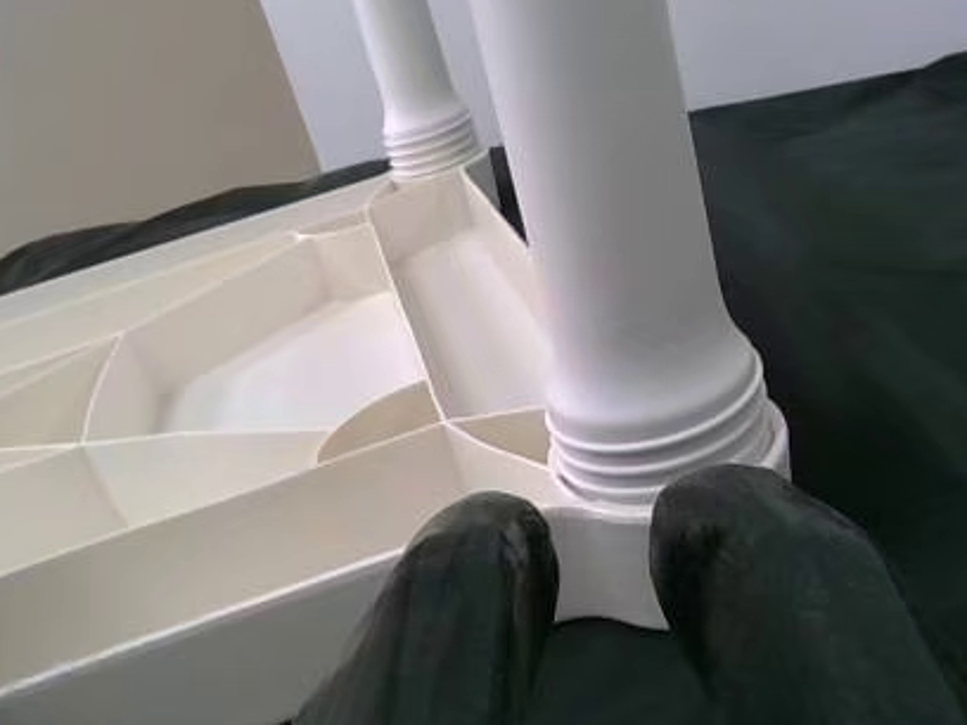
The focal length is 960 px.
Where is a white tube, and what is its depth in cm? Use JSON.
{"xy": [427, 124], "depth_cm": 39.3}
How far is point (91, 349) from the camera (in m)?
0.34
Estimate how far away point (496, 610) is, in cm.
7.1
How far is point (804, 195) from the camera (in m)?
0.38
